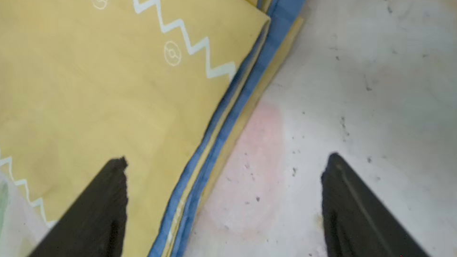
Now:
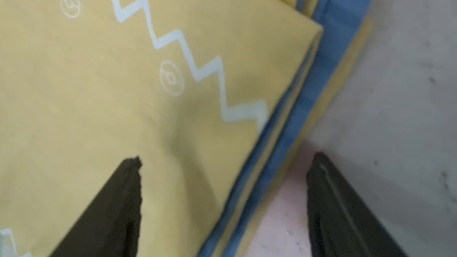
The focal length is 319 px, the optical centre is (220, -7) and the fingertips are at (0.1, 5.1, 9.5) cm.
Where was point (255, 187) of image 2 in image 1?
[223, 125]
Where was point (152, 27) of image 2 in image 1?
[161, 17]
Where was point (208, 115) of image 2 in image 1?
[196, 75]
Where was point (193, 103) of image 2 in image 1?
[186, 69]
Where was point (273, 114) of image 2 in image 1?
[238, 72]
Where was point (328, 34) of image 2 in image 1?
[274, 23]
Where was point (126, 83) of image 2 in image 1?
[138, 57]
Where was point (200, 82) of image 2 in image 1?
[192, 55]
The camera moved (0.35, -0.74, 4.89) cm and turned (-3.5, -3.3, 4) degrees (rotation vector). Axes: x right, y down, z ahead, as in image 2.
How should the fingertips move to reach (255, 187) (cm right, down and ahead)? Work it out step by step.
Same point in image 1: (223, 125)
Lens distortion: small
Corrected for the turn = (223, 125) rotated by (3.5, 3.3, -4) degrees = (249, 102)
Shift in y = 102 − 187 = -85 px
Pixels from centre = 102 − (-7) = 109 px
Depth = (focal length × move down − pixels from centre × move ahead) / shift = (319 × (-0.74) − 109 × 4.89) / (-85) = (-236.06 − 533.01) / (-85) = -769.07 / (-85) = 9.0 cm
Right of the camera ≈ 1.0 cm
Down from the camera ≈ 5.1 cm
From the fingertips = (right, down, depth) − fingertips = (1.0, 5.1, 9.0) − (0.1, 5.1, 9.5) = (0.9, 0.0, -0.5) cm
Between the fingers? yes
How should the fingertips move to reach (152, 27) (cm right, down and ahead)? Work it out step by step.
Same point in image 1: (161, 17)
Lens distortion: small
Corrected for the turn = (161, 17) rotated by (3.5, 3.3, -4) degrees = (181, 1)
Shift in x = 181 − 152 = 29 px
Pixels from centre = 181 − 220 = -39 px
Depth = (focal length × move right − pixels from centre × move ahead) / shift = (319 × 0.35 − (-39) × 4.89) / 29 = (111.65 − (-190.71)) / 29 = 302.36 / 29 = 10.4 cm
Right of the camera = (x − centre x) × depth / focal length = (152 − 220) × 10.4 / 319 = -2.2 cm
Down from the camera = (y − centre y) × depth / focal length = (27 − (-7)) × 10.4 / 319 = 1.1 cm
From the fingertips = (right, down, depth) − fingertips = (-2.2, 1.1, 10.4) − (0.1, 5.1, 9.5) = (-2.3, -4.0, 0.9) cm
Between the fingers? no
